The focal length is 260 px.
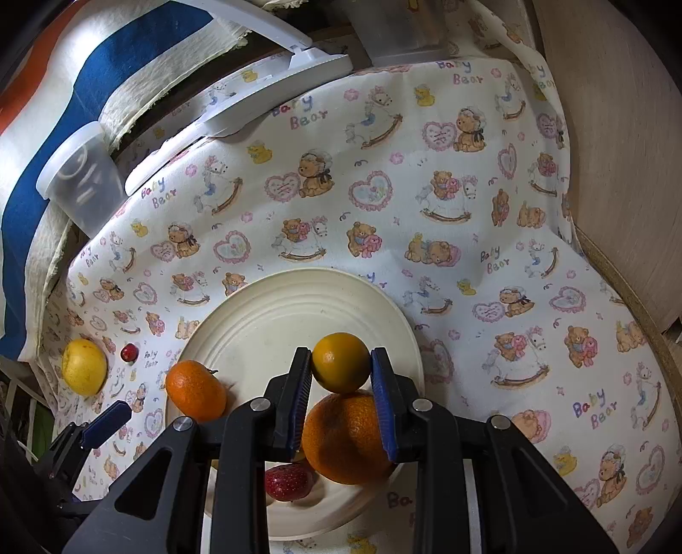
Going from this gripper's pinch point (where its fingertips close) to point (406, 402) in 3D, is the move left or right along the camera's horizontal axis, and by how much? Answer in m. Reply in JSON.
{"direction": "right", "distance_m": 0.021}

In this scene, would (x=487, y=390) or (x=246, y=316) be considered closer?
(x=487, y=390)

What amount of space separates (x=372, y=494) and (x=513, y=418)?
9.4 centimetres

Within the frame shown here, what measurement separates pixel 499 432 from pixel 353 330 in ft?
0.407

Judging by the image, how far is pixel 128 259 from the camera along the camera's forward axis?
0.199 meters

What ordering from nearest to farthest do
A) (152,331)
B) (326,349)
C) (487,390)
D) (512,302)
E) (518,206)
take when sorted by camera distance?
(326,349) → (487,390) → (512,302) → (518,206) → (152,331)

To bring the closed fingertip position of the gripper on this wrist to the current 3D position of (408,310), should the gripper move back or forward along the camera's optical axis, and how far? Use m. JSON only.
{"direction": "forward", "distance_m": 0.056}

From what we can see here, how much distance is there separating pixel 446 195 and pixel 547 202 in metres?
0.131

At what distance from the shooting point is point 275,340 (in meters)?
0.197

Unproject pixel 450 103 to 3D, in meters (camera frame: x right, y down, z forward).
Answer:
(0.084, -0.141, 0.152)

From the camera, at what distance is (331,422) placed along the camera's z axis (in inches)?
4.13

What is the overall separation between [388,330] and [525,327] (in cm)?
10.3

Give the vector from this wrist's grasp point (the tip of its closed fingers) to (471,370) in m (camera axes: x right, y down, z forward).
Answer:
(0.083, 0.018, 0.020)

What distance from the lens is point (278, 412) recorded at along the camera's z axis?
2.96 inches

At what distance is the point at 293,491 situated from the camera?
4.06 inches

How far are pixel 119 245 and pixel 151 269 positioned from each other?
45 mm

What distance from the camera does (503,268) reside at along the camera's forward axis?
0.685ft

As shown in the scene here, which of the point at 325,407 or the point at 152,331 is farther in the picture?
the point at 152,331

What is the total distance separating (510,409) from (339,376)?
0.363 feet

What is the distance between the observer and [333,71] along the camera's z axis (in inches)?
5.89

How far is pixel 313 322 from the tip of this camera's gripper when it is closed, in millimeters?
71

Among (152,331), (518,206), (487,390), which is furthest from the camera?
(152,331)

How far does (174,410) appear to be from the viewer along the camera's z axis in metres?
0.163

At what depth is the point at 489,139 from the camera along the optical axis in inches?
6.39

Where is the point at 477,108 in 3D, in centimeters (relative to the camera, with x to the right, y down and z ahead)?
(10.8, -14.2, 15.0)

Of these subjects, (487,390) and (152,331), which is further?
(152,331)

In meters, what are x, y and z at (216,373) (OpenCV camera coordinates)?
(-0.105, 0.073, 0.195)
